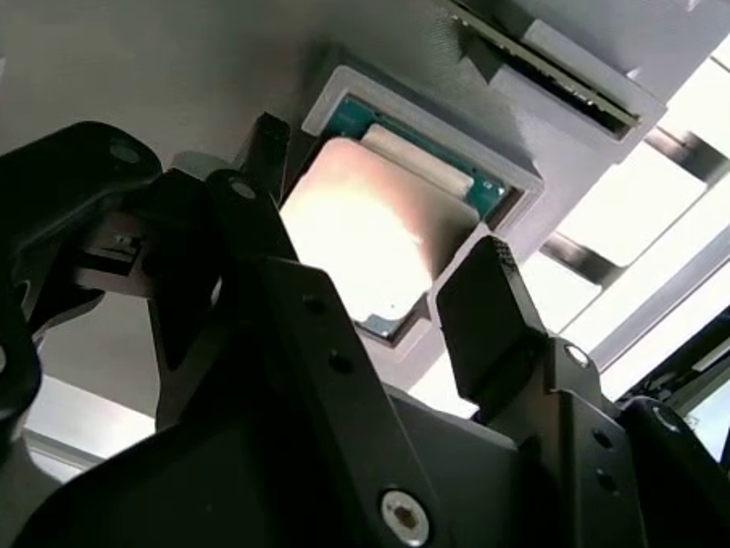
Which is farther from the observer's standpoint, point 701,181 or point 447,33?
point 701,181

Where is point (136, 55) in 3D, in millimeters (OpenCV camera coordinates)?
(-53, -51, 142)

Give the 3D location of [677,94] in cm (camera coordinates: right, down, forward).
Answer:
(7.7, -4.5, 16.2)

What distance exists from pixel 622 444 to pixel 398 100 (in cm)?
8.2

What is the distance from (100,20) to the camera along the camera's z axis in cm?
13.7

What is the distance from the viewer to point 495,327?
135mm

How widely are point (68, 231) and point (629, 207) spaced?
0.482 feet

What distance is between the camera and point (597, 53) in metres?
0.148

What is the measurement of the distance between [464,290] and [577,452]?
6.4 cm

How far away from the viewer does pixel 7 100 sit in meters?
0.146

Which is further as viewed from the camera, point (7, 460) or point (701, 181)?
point (701, 181)

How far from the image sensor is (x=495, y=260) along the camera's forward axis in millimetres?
145

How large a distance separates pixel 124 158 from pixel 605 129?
0.095 m

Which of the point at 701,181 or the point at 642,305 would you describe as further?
the point at 642,305

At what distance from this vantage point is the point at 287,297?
0.088 meters

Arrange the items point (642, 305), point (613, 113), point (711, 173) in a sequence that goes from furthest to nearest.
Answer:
point (642, 305) → point (711, 173) → point (613, 113)

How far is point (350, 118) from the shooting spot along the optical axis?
14.2 centimetres

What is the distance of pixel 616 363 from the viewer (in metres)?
0.212

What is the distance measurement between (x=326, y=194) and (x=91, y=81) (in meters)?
0.062

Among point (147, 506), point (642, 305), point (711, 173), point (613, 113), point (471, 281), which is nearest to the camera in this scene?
point (147, 506)

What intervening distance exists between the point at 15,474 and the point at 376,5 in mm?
117

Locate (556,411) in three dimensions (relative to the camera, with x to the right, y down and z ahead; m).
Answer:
(0.029, 0.021, 0.101)

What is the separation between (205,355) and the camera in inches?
3.90
